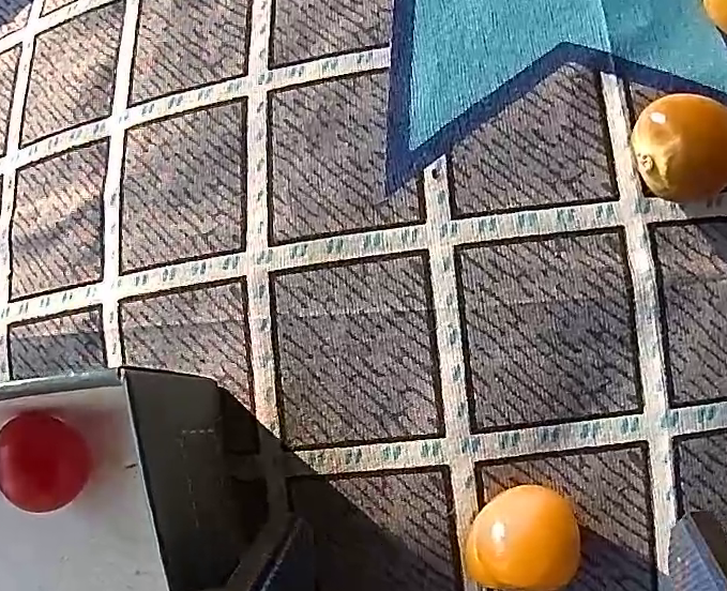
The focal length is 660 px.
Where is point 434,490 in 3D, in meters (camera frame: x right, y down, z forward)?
(0.013, 0.039, 0.126)

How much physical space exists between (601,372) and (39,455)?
122 mm

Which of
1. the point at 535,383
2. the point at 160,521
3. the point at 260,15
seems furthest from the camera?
the point at 260,15

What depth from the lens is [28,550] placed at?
147 millimetres

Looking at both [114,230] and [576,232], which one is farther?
[114,230]

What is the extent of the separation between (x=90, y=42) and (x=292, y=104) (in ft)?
0.236

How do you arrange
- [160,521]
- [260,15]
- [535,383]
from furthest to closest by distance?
[260,15], [535,383], [160,521]

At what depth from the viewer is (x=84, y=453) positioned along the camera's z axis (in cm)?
14.0

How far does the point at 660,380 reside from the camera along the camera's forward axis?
118mm

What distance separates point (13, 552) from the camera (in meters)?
0.148

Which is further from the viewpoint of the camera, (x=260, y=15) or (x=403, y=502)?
(x=260, y=15)

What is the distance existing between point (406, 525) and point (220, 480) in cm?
4.0

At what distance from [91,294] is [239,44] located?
7.0 centimetres

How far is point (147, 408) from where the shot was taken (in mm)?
111

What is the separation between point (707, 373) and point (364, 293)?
0.071 metres

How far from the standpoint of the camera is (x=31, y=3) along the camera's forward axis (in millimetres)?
178

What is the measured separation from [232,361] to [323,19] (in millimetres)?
82

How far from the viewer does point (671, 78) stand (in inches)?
4.96

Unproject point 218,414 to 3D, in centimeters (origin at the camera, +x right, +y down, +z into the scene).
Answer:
(-3.2, 2.5, 13.9)

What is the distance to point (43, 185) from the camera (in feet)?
0.538

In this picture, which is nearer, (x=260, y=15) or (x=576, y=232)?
(x=576, y=232)

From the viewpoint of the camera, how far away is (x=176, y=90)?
0.512 ft

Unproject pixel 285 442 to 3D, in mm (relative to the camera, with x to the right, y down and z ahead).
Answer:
(-17, 30, 136)
